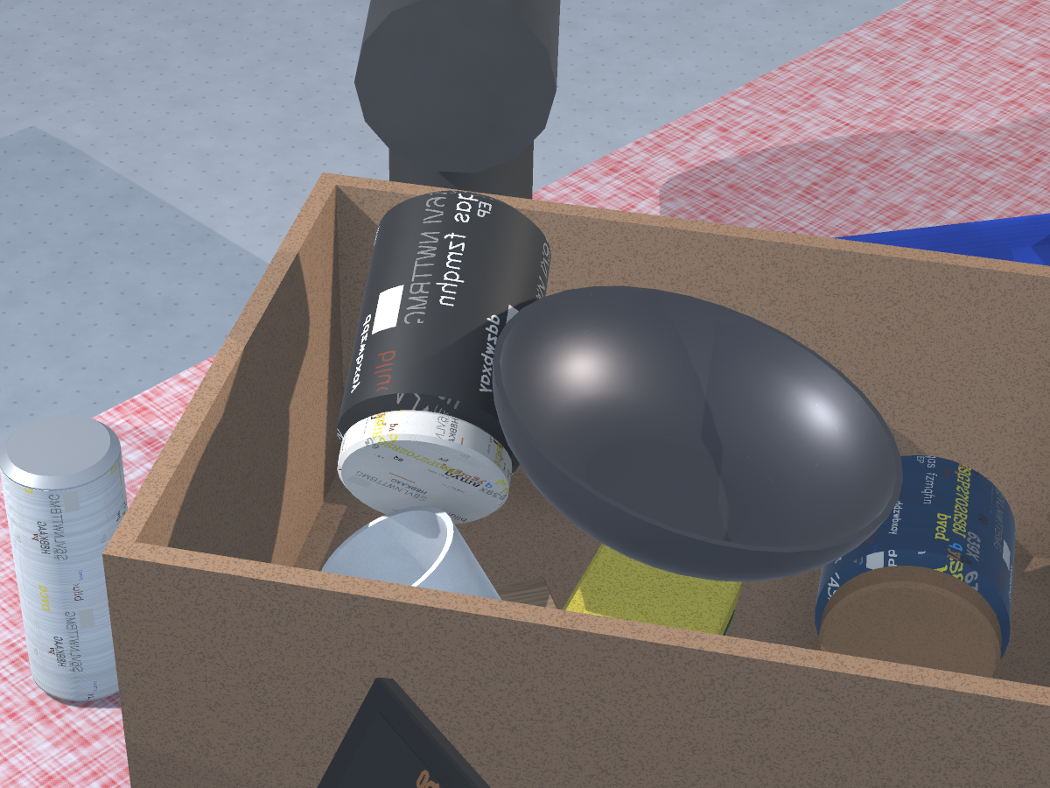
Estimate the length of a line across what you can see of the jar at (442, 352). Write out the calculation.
Actual span ≈ 14.1 cm
Edges: (419, 505), (467, 192)
Span in pixels = √((467 - 419)² + (505 - 192)²) = 317 px
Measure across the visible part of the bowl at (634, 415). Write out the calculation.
Actual span ≈ 17.4 cm
Edges: (494, 359), (887, 516)
Span in pixels = √((887 - 494)² + (516 - 359)²) = 423 px
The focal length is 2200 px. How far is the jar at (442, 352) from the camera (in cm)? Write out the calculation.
Distance = focal length × actual span / span in pixels = 2200 × 14.1 / 317 = 97.9 cm
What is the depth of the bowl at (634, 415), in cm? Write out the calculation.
Distance = focal length × actual span / span in pixels = 2200 × 17.4 / 423 = 90.5 cm
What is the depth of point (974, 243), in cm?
134.9
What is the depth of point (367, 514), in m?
1.138
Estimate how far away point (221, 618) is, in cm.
85.8
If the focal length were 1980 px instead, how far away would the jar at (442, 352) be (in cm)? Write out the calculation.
Distance = focal length × actual span / span in pixels = 1980 × 14.1 / 317 = 88.1 cm
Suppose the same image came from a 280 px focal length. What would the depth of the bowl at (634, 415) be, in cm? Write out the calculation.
Distance = focal length × actual span / span in pixels = 280 × 17.4 / 423 = 11.5 cm
